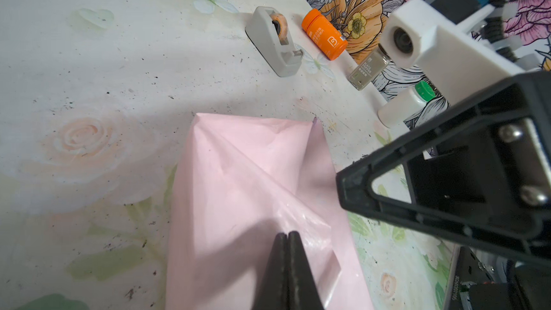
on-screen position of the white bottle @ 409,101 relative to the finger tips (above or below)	above
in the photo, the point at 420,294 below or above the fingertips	below
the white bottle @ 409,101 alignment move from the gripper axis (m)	0.252 right, 0.072 down
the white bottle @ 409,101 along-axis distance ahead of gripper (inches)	13.6
